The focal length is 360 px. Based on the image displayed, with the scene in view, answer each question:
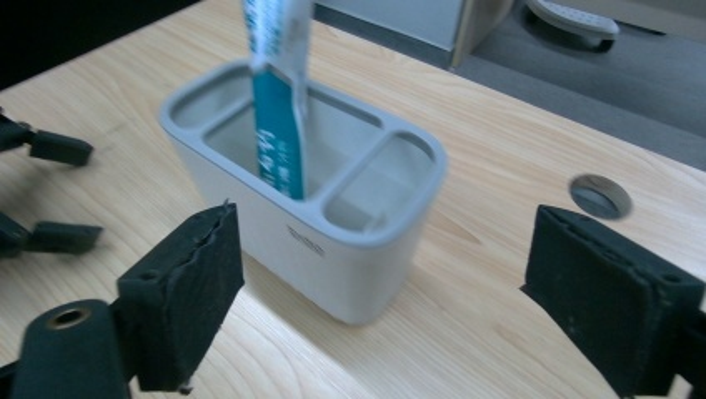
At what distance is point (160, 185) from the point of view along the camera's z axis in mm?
309

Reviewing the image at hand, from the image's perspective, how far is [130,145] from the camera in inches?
13.28

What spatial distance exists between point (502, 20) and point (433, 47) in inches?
18.87

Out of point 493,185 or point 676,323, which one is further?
point 493,185

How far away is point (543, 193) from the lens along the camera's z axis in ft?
0.997

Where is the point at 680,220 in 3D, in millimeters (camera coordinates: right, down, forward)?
(264, 17, 289)

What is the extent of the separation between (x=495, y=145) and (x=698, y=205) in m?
0.168

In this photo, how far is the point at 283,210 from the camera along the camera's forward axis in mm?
155

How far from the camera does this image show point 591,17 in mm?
1459

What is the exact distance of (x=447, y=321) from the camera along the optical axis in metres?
0.238

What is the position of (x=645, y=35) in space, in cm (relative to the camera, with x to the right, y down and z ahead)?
(129.9, -72.6, 159.4)

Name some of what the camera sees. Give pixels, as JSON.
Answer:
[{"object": "grey toothbrush holder", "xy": [333, 225]}]

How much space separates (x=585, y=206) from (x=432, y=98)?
0.177 metres

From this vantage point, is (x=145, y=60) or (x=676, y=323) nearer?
(x=676, y=323)

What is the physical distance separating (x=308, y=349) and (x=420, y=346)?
0.230ft

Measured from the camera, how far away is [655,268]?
64mm

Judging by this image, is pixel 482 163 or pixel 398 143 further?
pixel 482 163

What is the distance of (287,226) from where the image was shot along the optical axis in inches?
6.58
